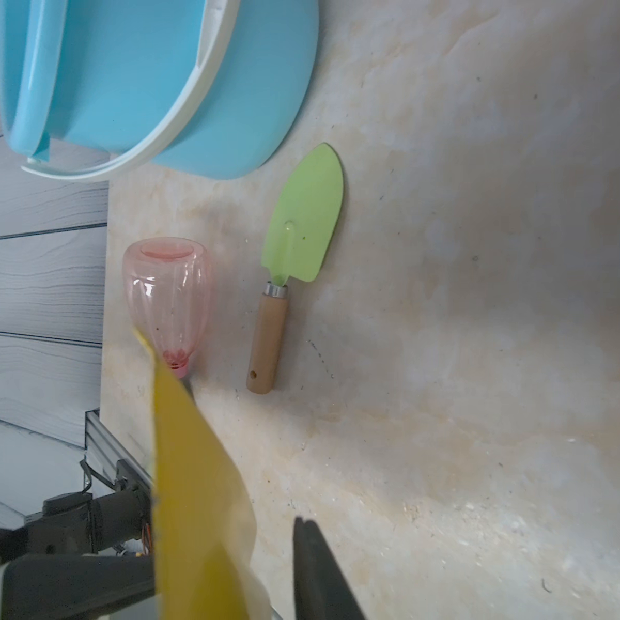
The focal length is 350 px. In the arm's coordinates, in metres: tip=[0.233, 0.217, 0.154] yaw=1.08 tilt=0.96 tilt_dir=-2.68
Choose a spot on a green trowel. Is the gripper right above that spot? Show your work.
Green trowel: pixel (306, 214)
Where the gripper would land: (463, 438)
Error right in the picture ≈ -0.103 m
Error up in the picture ≈ 0.137 m
Picture right, in the arm's axes = (cos(yaw), sin(yaw)) = (cos(1.08), sin(1.08)) = (0.471, 0.882)
Picture up, in the arm's axes = (-sin(yaw), cos(yaw)) = (-0.882, 0.471)
Move = error right * picture right + error up * picture up = -0.103 * (0.471, 0.882) + 0.137 * (-0.882, 0.471) = (-0.169, -0.026) m
New position = tip + move = (0.233, 0.217) + (-0.169, -0.026) = (0.064, 0.191) m
Distance to move = sqrt((-0.169)^2 + (-0.026)^2) = 0.171 m
Lined up (within 0.02 m)? 0.171 >= 0.02, so no
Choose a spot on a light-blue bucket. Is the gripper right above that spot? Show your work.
Light-blue bucket: pixel (174, 82)
Where the gripper would land: (463, 438)
Error right in the picture ≈ -0.106 m
Error up in the picture ≈ 0.184 m
Picture right, in the arm's axes = (cos(yaw), sin(yaw)) = (cos(1.08), sin(1.08)) = (0.471, 0.882)
Picture up, in the arm's axes = (-sin(yaw), cos(yaw)) = (-0.882, 0.471)
Move = error right * picture right + error up * picture up = -0.106 * (0.471, 0.882) + 0.184 * (-0.882, 0.471) = (-0.212, -0.007) m
New position = tip + move = (0.233, 0.217) + (-0.212, -0.007) = (0.021, 0.210) m
Distance to move = sqrt((-0.212)^2 + (-0.007)^2) = 0.212 m
Lined up (within 0.02 m)? 0.212 >= 0.02, so no
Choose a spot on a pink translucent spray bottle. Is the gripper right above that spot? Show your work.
Pink translucent spray bottle: pixel (164, 263)
Where the gripper would land: (463, 438)
Error right in the picture ≈ -0.213 m
Error up in the picture ≈ 0.111 m
Picture right, in the arm's axes = (cos(yaw), sin(yaw)) = (cos(1.08), sin(1.08)) = (0.471, 0.882)
Picture up, in the arm's axes = (-sin(yaw), cos(yaw)) = (-0.882, 0.471)
Move = error right * picture right + error up * picture up = -0.213 * (0.471, 0.882) + 0.111 * (-0.882, 0.471) = (-0.198, -0.136) m
New position = tip + move = (0.233, 0.217) + (-0.198, -0.136) = (0.035, 0.081) m
Distance to move = sqrt((-0.198)^2 + (-0.136)^2) = 0.240 m
Lined up (within 0.02 m)? 0.240 >= 0.02, so no
